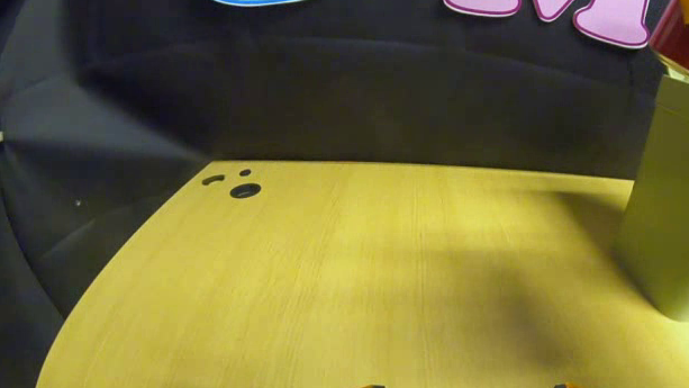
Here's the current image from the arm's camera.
(1) how much further is pixel column 344, row 251 than pixel column 509, row 345 from the cam
[cm] Just the number.
Solution: 16.0
(2) Determine the distance from pixel column 344, row 251 to pixel column 406, row 59. [cm] Just the number.
Solution: 34.0
(3) Of pixel column 481, row 299 and pixel column 406, row 59, which lies nearer to the camera?
Solution: pixel column 481, row 299
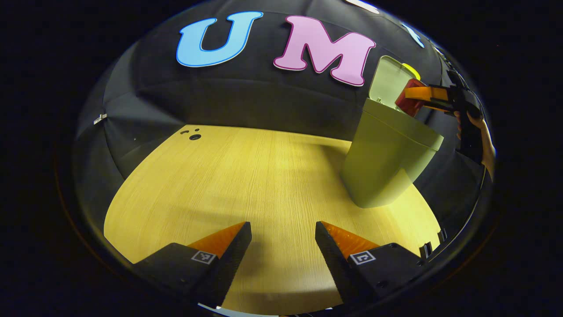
(4) Determine the distance from pixel column 225, row 181 to pixel column 294, row 159. [cm] Just the number.
Solution: 24.5
(5) Of pixel column 228, row 245 and pixel column 294, row 159, which lies nearer to the camera?
Solution: pixel column 228, row 245
